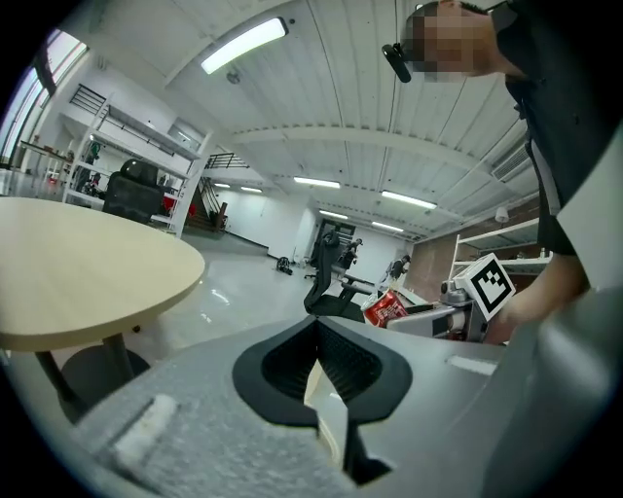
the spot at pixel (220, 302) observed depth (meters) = 1.48
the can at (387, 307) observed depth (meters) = 0.18
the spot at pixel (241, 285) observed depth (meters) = 2.20
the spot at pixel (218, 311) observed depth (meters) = 1.30
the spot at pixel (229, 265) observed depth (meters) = 2.94
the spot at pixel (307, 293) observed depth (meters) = 2.87
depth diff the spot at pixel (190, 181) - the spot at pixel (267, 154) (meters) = -1.15
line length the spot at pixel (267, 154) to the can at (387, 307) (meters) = 4.24
